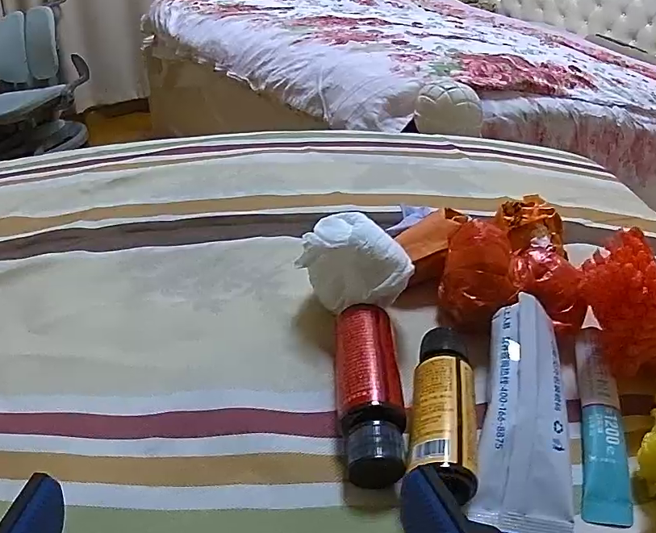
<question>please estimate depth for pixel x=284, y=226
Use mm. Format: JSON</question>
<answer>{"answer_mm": 288}</answer>
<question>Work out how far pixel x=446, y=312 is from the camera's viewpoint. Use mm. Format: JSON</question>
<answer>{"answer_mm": 212}</answer>
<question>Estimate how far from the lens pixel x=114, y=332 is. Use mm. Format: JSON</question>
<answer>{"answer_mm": 206}</answer>
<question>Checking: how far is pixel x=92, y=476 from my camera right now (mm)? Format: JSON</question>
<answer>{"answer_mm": 143}</answer>
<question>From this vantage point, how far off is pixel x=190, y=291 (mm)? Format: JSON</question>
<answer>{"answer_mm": 233}</answer>
